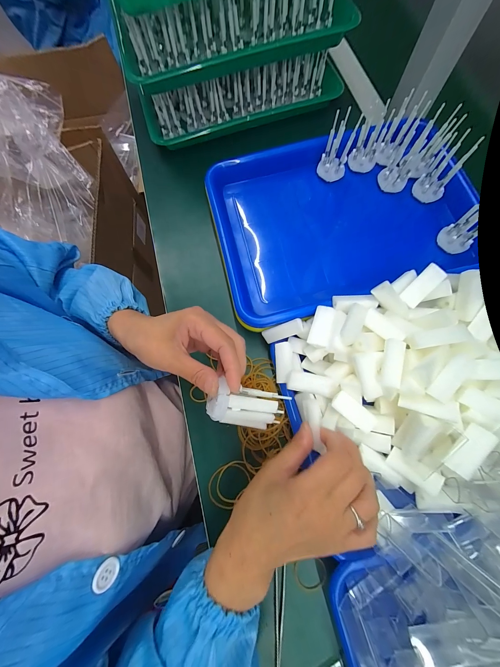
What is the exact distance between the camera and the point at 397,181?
332mm

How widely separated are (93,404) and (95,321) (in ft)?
0.302

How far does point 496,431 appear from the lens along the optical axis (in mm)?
208

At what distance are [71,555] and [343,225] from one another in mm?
490

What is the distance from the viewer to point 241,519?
0.203 metres

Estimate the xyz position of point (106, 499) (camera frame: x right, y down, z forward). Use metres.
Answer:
(-0.115, 0.133, 0.195)

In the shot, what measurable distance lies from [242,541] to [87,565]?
0.112 meters

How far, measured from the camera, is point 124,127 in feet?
2.197

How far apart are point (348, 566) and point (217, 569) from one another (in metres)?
0.128

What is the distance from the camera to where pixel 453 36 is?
282mm

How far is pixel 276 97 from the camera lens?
16.78 inches

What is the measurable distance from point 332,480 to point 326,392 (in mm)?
82

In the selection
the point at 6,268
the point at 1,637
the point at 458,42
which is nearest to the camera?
the point at 1,637

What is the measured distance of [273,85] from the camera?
0.397 meters

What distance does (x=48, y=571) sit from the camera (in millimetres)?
155

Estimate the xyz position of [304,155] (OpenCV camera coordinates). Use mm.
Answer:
(78, -254, 348)

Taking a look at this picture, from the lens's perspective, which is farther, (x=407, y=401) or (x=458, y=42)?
(x=458, y=42)

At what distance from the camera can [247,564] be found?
0.626 feet

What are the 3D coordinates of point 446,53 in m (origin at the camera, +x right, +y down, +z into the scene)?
(0.238, -0.341, 0.296)

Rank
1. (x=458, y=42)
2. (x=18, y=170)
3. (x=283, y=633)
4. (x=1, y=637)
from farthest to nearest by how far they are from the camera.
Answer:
(x=18, y=170)
(x=458, y=42)
(x=283, y=633)
(x=1, y=637)

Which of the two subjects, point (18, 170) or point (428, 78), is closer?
point (428, 78)

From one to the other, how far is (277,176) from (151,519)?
0.455 metres
